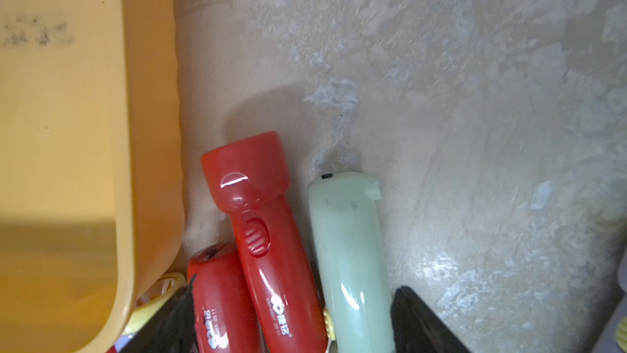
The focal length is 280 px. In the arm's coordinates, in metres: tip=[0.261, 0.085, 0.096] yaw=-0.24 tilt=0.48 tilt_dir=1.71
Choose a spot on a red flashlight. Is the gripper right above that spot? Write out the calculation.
Red flashlight: pixel (245, 168)
Going straight down, the gripper lands at: (315, 249)
Gap right in the image: about -0.034 m
Gap up in the image: about 0.040 m
Image right, in the arm's axes = (cos(yaw), sin(yaw)) = (cos(-0.24), sin(-0.24)) = (0.971, -0.238)
Image up, in the arm's axes = (-sin(yaw), cos(yaw)) = (0.238, 0.971)
Move = gap right * image right + gap up * image up = -0.034 * (0.971, -0.238) + 0.040 * (0.238, 0.971) = (-0.023, 0.047) m
Target = tip + move = (0.261, 0.085) + (-0.023, 0.047) = (0.238, 0.132) m
Distance to move = sqrt((-0.023)^2 + 0.047^2) = 0.052 m
Lined up (within 0.02 m)? 0.052 >= 0.02, so no
